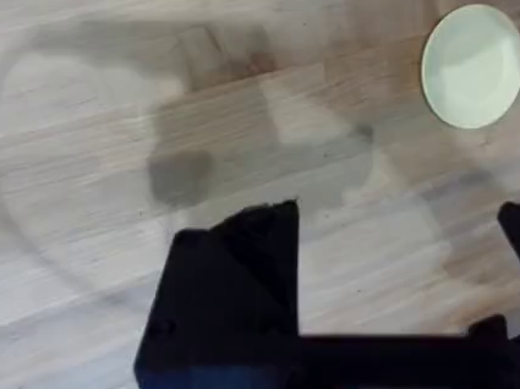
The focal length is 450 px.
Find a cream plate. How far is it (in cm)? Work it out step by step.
Location: (475, 50)
Edge pixels: (472, 5), (472, 127)
Size in pixels = 127 − 5 = 122 px
True size ≈ 11.3 cm
Depth = focal length × true size / size in pixels = 450 × 11.3 / 122 = 41.7 cm
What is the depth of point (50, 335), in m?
0.364
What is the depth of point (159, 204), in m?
0.369
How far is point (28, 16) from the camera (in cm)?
31.6
